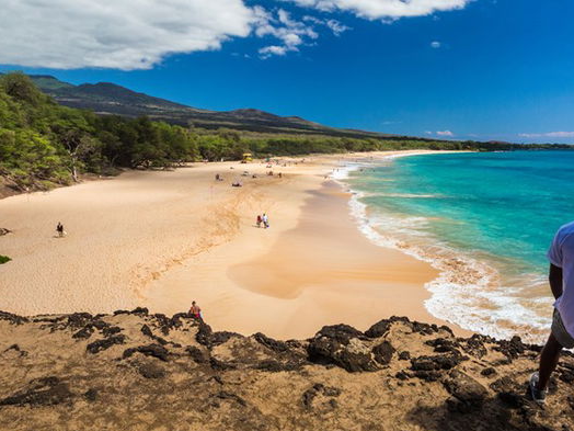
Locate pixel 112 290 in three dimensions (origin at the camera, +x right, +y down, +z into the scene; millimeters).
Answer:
(-4978, 2184, 13463)

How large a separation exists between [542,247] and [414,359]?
55.9ft

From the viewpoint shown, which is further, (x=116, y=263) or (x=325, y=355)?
(x=116, y=263)

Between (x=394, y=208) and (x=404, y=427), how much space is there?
27395 millimetres

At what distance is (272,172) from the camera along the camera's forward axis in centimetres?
5701

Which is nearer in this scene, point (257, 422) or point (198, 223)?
point (257, 422)

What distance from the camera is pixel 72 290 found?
1355cm

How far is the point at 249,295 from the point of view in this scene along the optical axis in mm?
13013

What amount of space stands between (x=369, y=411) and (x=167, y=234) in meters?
17.3

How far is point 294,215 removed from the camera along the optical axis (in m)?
27.2

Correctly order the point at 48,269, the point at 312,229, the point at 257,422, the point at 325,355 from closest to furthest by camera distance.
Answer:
the point at 257,422, the point at 325,355, the point at 48,269, the point at 312,229

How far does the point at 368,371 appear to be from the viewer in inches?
210

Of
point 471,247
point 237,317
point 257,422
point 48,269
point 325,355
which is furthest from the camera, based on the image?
point 471,247

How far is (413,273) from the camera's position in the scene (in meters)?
14.7

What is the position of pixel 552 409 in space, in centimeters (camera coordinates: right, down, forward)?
(292, 215, 404)

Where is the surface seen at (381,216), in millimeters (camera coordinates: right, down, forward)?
(6723, 78, 27280)

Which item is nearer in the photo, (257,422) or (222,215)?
(257,422)

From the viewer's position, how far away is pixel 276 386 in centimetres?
519

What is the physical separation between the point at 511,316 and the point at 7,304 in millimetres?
13534

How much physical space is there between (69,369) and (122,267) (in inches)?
391

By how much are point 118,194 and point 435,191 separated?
3022 centimetres

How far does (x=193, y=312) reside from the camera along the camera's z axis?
411 inches

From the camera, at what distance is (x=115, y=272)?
1497 cm
